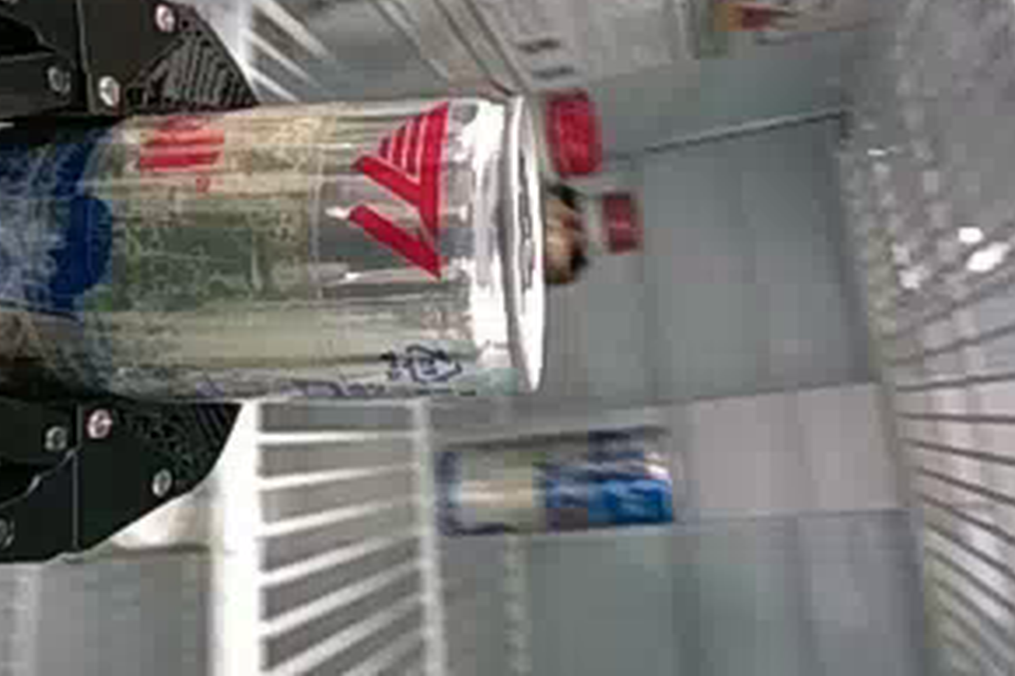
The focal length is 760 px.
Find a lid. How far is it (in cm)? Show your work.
Pixel: (575, 141)
Opposite edges: (569, 91), (577, 175)
Apparent size = √((577 - 569)² + (175 - 91)²) = 84 px
Real size ≈ 3.5 cm
Distance = focal length × real size / apparent size = 760 × 3.5 / 84 = 31.7 cm
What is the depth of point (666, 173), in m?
0.606
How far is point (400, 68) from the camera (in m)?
0.420
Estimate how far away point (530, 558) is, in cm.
57.3
